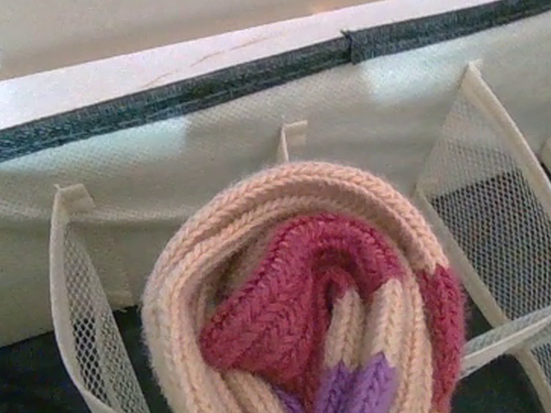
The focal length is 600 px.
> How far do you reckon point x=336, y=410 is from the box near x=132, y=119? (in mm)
My estimate is 107 millimeters.
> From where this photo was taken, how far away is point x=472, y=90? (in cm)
Close to 18.6 centimeters.
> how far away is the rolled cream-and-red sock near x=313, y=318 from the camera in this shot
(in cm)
7.3 centimeters from the camera.
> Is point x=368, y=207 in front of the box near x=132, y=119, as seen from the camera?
yep
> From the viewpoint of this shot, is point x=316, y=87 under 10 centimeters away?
nope
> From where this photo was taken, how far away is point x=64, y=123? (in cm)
15.0 centimeters from the camera.
